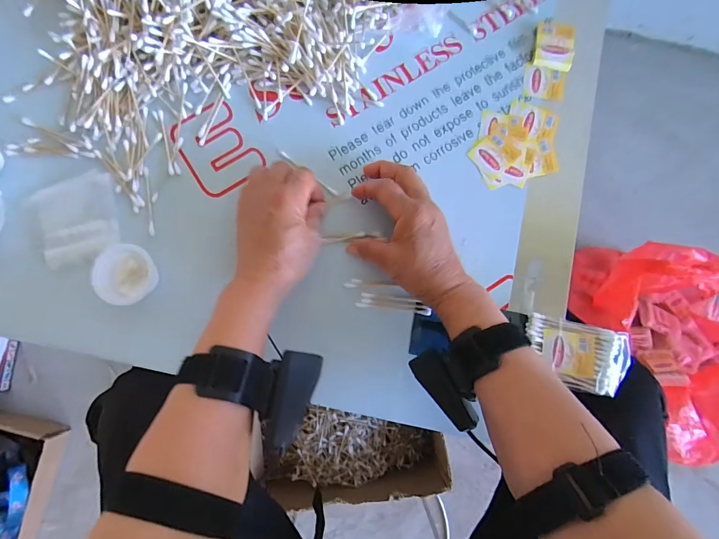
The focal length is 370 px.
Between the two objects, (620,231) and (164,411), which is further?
(620,231)

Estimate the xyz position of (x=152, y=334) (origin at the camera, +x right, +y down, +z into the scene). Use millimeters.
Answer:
(-202, 63, 360)

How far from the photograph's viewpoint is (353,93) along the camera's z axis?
0.39 metres

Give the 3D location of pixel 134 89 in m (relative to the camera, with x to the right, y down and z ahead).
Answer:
(-0.228, -0.181, 0.373)

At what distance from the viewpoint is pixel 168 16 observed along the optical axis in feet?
1.13

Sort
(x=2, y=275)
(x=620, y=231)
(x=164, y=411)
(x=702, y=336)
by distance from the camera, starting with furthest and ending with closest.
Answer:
(x=620, y=231)
(x=702, y=336)
(x=2, y=275)
(x=164, y=411)

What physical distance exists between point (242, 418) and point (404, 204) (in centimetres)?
20.7

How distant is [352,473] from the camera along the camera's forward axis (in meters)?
0.68

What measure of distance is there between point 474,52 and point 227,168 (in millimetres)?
292

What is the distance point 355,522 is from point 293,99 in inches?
30.71

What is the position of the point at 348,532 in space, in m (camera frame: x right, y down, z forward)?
(-0.022, 0.531, 0.745)

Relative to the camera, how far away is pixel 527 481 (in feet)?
0.77

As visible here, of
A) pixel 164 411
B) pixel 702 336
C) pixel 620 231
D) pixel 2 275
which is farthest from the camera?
pixel 620 231

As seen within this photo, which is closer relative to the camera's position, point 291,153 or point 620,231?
point 291,153

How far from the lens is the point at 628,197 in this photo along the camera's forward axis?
91.7 centimetres

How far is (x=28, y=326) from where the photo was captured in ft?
1.13

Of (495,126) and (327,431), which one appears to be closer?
(495,126)

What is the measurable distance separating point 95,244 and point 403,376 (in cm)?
32.4

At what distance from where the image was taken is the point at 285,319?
36.7 cm

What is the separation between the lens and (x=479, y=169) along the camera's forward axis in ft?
1.26

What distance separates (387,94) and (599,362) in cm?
33.2

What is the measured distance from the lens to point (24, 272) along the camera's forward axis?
35.0 cm

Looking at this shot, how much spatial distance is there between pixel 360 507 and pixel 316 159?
700mm
